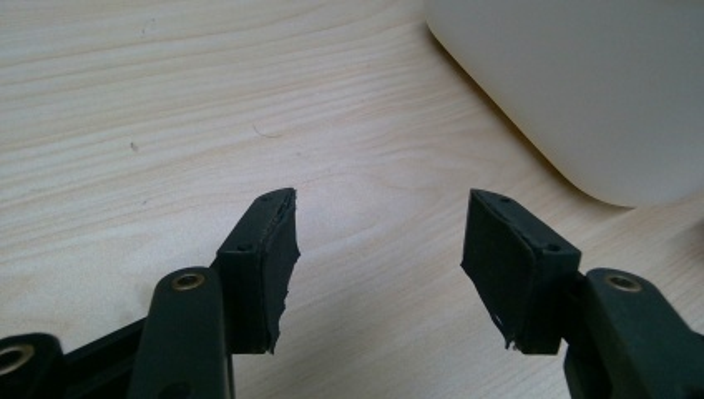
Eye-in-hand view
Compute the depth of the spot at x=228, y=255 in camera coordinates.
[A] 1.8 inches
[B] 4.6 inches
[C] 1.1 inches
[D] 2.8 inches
D
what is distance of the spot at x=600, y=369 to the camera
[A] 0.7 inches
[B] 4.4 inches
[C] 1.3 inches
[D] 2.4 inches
D
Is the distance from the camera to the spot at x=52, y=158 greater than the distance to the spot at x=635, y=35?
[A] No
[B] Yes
B
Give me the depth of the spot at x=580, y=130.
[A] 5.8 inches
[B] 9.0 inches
A
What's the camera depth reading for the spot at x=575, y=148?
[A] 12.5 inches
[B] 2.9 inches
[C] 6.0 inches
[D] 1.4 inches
C
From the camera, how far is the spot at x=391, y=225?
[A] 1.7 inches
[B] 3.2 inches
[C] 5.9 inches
C
